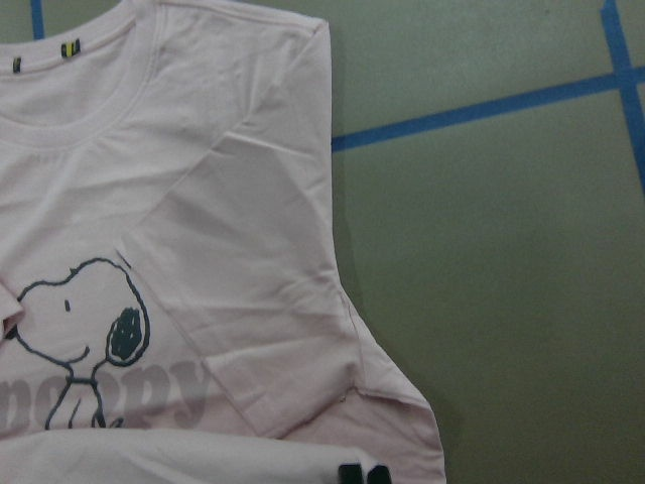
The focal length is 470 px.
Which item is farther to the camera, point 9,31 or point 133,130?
point 9,31

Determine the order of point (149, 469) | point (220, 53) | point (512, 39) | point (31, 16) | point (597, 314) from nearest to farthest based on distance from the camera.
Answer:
point (149, 469), point (597, 314), point (512, 39), point (220, 53), point (31, 16)

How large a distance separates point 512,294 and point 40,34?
0.398 m

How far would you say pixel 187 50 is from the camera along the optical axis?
0.336m

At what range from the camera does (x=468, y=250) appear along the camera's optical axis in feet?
0.939

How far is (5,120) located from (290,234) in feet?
0.825

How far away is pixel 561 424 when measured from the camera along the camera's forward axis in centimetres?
26.7

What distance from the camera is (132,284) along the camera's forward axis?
0.328m

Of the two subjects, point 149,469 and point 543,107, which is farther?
point 543,107

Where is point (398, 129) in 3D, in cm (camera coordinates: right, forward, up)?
(4.8, 30.2, 7.2)

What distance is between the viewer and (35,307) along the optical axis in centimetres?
34.2

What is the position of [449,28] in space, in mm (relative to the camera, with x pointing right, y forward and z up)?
(81, 301, 137)

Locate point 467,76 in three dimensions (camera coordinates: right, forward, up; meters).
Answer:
(0.091, 0.296, 0.104)

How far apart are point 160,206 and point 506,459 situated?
10.81 inches

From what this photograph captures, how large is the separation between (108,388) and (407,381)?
0.206 m

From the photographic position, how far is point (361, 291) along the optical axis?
297 millimetres

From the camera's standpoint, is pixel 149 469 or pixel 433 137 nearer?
pixel 149 469

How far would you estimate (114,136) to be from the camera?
1.122ft

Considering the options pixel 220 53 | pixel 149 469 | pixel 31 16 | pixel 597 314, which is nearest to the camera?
pixel 149 469

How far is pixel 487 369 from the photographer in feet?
0.911

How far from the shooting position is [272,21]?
325mm

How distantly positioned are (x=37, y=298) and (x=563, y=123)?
1.240 feet
